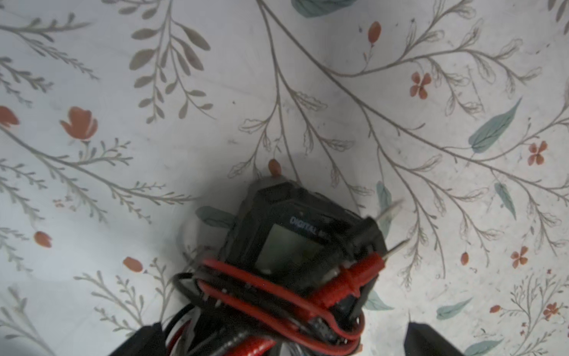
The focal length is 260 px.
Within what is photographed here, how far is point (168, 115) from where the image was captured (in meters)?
0.11

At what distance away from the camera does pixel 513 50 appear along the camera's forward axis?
0.441ft

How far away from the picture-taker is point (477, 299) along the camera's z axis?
0.541 ft

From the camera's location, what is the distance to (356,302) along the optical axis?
10.8 cm

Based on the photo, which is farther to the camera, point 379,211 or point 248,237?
point 379,211

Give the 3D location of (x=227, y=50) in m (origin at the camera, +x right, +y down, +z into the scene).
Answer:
(-0.024, -0.049, 0.109)

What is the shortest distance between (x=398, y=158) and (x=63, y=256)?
0.16 meters

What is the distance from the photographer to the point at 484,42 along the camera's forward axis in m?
0.13

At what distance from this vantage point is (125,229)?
114 mm

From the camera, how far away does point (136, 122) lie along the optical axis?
10.8cm

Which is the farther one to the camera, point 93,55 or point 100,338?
point 100,338

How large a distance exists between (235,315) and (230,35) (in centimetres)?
10.3

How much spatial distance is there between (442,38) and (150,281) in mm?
176

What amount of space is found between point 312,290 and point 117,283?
92mm

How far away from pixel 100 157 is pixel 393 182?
0.14 m

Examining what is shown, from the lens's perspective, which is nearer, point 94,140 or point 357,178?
point 94,140

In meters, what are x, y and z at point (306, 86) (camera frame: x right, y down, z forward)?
(0.010, -0.038, 0.118)

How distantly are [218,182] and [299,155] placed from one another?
0.130ft

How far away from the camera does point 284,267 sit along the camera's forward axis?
99mm

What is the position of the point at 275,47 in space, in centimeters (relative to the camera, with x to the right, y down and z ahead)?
(-0.4, -5.2, 11.3)

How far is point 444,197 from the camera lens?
14.4 cm
